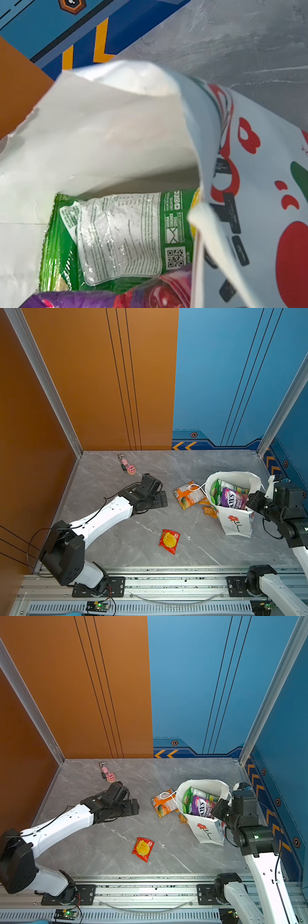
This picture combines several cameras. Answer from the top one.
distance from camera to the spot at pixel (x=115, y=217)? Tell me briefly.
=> About 21.4 cm.
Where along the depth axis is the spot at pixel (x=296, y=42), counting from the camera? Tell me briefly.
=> Approximately 42.0 cm.
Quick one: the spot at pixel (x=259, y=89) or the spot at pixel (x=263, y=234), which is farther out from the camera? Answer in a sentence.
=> That's the spot at pixel (x=259, y=89).
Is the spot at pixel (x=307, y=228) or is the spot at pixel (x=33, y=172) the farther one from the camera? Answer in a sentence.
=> The spot at pixel (x=33, y=172) is deeper.
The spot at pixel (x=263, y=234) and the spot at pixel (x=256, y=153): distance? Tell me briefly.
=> Close to 4.1 cm.
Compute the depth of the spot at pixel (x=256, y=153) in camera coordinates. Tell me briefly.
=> 15.3 cm from the camera.
